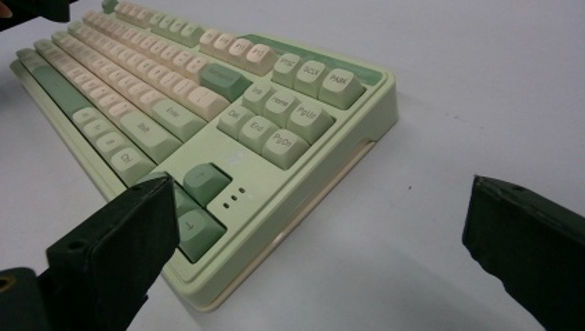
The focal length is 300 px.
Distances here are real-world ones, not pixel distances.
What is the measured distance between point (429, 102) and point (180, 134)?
0.504 ft

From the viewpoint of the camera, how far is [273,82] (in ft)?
0.602

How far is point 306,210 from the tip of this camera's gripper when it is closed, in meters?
0.039

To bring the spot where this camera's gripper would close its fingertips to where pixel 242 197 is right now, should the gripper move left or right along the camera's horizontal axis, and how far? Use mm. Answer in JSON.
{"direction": "left", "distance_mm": 31}

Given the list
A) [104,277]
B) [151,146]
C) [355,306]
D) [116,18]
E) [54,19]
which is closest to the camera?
[104,277]

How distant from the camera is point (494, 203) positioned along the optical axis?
0.076 metres

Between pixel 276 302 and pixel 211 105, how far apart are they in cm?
11.3

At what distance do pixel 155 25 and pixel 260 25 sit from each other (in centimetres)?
10.1

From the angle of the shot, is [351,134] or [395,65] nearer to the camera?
[351,134]

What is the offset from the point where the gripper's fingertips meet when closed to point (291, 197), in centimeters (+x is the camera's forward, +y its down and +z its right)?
(2.5, 0.6, -0.9)

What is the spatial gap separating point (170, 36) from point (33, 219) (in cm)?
16.8

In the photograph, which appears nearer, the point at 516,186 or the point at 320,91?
the point at 516,186

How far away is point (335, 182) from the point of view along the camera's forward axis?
0.159 metres

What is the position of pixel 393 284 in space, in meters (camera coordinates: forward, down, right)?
(0.122, 0.049, 0.042)

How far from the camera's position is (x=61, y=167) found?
0.214m

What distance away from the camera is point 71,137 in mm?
197

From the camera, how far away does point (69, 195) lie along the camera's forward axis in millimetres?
194

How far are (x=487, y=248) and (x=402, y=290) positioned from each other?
0.166 feet

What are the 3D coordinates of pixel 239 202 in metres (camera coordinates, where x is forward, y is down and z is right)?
(0.135, 0.016, -0.023)

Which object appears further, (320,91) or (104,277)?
(320,91)

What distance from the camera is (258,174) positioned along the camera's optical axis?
5.60 inches

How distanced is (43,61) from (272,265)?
0.310 meters

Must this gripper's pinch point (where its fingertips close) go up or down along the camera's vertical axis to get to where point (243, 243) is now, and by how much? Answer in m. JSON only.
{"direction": "down", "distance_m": 0.024}

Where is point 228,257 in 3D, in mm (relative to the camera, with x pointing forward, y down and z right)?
(123, 37, -26)

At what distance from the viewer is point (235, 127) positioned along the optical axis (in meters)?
0.160

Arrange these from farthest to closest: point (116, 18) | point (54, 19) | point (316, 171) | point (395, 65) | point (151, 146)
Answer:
point (116, 18), point (54, 19), point (395, 65), point (151, 146), point (316, 171)

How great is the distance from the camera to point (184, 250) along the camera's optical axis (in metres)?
0.123
